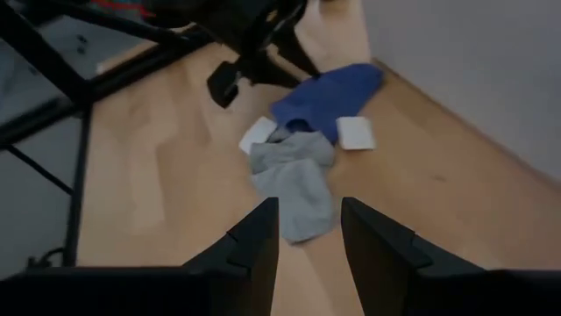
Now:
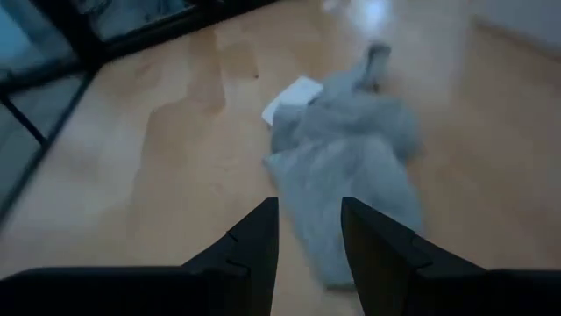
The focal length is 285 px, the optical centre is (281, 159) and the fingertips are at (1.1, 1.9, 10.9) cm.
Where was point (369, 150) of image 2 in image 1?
[306, 170]
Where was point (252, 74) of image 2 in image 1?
[226, 110]
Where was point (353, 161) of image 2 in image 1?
[298, 177]
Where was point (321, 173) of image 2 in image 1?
[282, 186]
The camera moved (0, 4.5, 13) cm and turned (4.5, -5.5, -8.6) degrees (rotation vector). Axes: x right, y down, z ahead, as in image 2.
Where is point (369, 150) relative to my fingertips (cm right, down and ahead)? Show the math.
Same point in image 1: (306, 170)
Lens distortion: small
Corrected for the turn = (306, 170) rotated by (-4.5, 5.5, 8.6) degrees = (330, 199)
Shift in y = 199 − 150 = 49 px
Pixels from centre = 199 − 159 = 40 px
Depth = (focal length × move down − pixels from centre × move ahead) / shift = (285 × 4.5 − 40 × 13) / 49 = (1282.5 − 520) / 49 = 762.5 / 49 = 15.6 cm
Right of the camera = (x − centre x) × depth / focal length = (369 − 281) × 15.6 / 285 = 4.8 cm
Down from the camera = (y − centre y) × depth / focal length = (150 − 159) × 15.6 / 285 = -0.5 cm
From the fingertips = (right, down, depth) − fingertips = (4.8, -0.5, 15.6) − (1.1, 1.9, 10.9) = (3.7, -2.4, 4.7) cm
Between the fingers? no
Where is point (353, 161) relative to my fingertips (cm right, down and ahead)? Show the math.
Same point in image 1: (298, 177)
Lens distortion: small
Corrected for the turn = (298, 177) rotated by (-4.5, 5.5, 8.6) degrees = (321, 204)
Shift in y = 204 − 161 = 43 px
Pixels from centre = 204 − 159 = 45 px
Depth = (focal length × move down − pixels from centre × move ahead) / shift = (285 × 4.5 − 45 × 13) / 43 = (1282.5 − 585) / 43 = 697.5 / 43 = 16.2 cm
Right of the camera = (x − centre x) × depth / focal length = (353 − 281) × 16.2 / 285 = 4.1 cm
Down from the camera = (y − centre y) × depth / focal length = (161 − 159) × 16.2 / 285 = 0.1 cm
From the fingertips = (right, down, depth) − fingertips = (4.1, 0.1, 16.2) − (1.1, 1.9, 10.9) = (3.0, -1.8, 5.3) cm
Between the fingers? no
